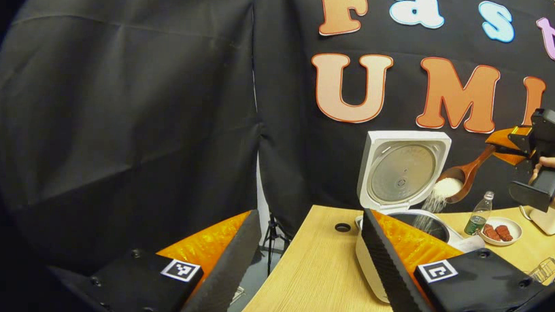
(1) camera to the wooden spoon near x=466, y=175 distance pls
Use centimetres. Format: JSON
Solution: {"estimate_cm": 31.2}
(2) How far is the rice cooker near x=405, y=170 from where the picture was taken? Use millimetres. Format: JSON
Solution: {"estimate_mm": 472}
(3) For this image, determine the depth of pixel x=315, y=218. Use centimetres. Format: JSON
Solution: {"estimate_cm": 81.9}
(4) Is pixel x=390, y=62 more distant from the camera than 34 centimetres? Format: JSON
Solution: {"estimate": true}
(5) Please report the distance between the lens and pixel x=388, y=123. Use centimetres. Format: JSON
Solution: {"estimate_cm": 75.6}
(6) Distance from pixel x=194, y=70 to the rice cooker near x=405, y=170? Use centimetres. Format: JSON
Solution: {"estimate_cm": 71.8}
